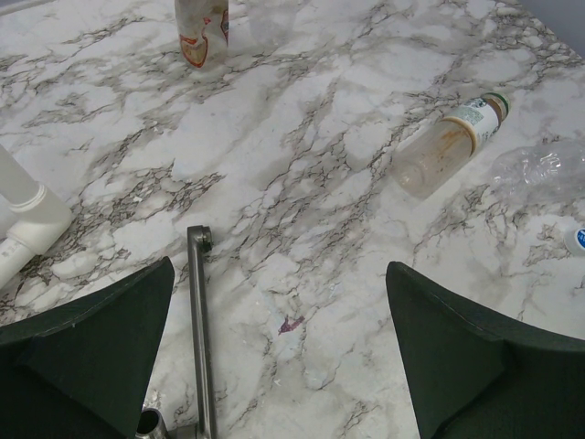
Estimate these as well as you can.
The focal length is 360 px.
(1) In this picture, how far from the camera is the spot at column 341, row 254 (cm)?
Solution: 37.0 cm.
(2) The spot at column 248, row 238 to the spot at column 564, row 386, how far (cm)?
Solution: 32.3 cm.
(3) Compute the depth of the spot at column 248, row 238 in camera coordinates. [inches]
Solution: 14.3 in.
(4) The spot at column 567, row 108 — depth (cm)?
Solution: 49.1 cm.
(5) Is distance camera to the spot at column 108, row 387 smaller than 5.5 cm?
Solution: No.
